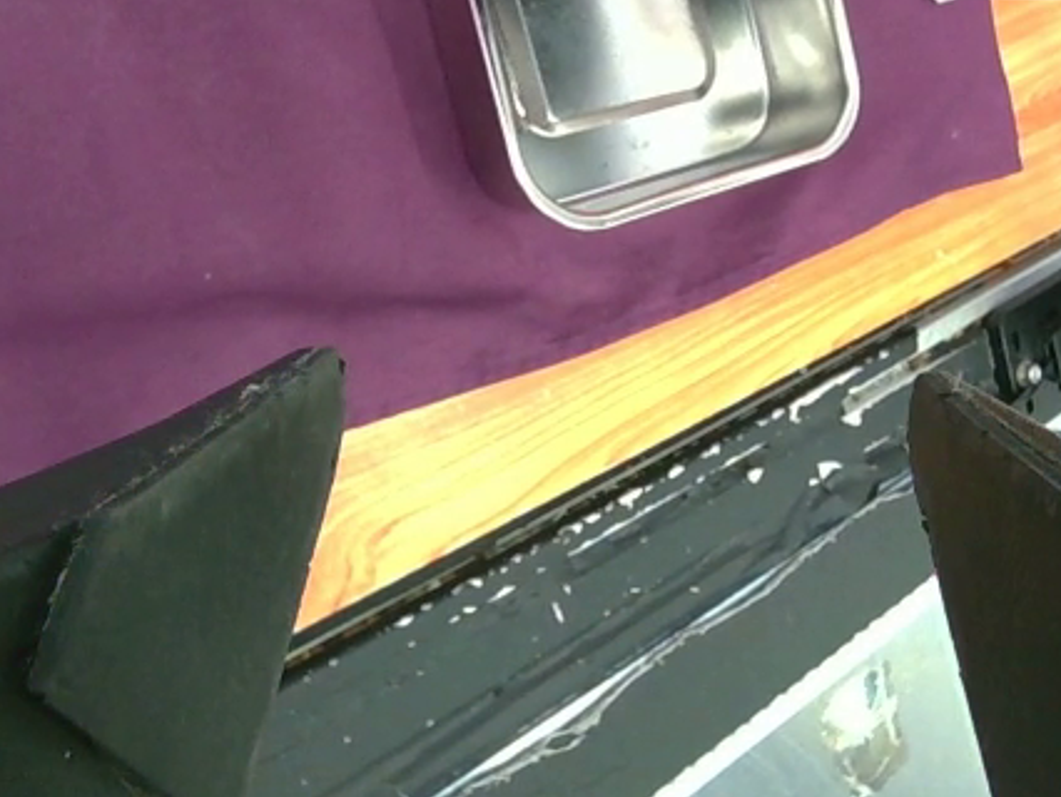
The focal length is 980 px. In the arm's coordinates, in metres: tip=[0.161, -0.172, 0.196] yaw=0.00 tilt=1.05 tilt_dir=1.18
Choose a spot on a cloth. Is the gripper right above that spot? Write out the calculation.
Cloth: pixel (143, 100)
Where the gripper would land: (297, 336)
Gap right in the picture ≈ -0.048 m
Gap up in the picture ≈ 0.068 m
Picture right, in the arm's axes = (cos(yaw), sin(yaw)) = (cos(0.00), sin(0.00)) = (1.000, 0.000)
Picture up, in the arm's axes = (-sin(yaw), cos(yaw)) = (0.000, 1.000)
Move = gap right * picture right + gap up * picture up = -0.048 * (1.000, 0.000) + 0.068 * (0.000, 1.000) = (-0.048, 0.068) m
New position = tip + move = (0.161, -0.172) + (-0.048, 0.068) = (0.113, -0.104) m
Distance to move = sqrt((-0.048)^2 + 0.068^2) = 0.083 m
Lined up (within 0.02 m)? 0.083 >= 0.02, so no
